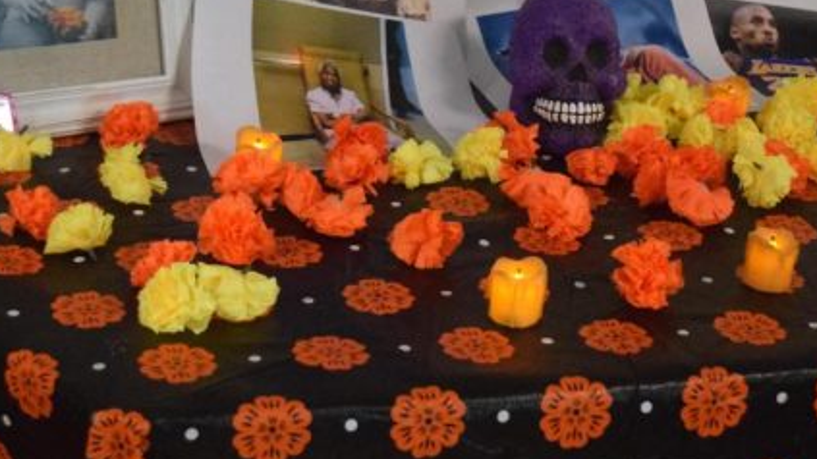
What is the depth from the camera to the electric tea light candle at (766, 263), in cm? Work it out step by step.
Edge pixels: (769, 224), (769, 294)
Physical size across the view ≈ 5.0 cm
Size in the image = 294 - 224 = 70 px
Focal length ≈ 1430 px
Distance = focal length * physical size / size in the image = 1430 * 5.0 / 70 = 102.1 cm
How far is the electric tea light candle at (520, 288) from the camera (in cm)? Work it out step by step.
Edge pixels: (516, 257), (516, 329)
Physical size across the view ≈ 4.9 cm
Size in the image = 329 - 257 = 72 px
Distance = focal length * physical size / size in the image = 1430 * 4.9 / 72 = 97.3 cm
